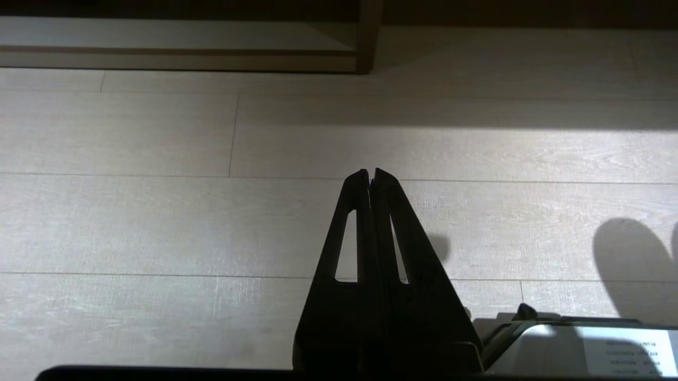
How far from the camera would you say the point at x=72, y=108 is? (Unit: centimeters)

I'd say 73.6 centimeters.

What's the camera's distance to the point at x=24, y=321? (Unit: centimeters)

Looks like 61.9 centimeters.

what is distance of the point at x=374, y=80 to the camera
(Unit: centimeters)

Approximately 75.8 centimeters.

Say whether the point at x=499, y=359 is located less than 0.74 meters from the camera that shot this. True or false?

True

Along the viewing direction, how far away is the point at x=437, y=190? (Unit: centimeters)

Roughly 68.9 centimeters.

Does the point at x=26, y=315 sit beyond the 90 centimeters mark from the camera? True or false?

False

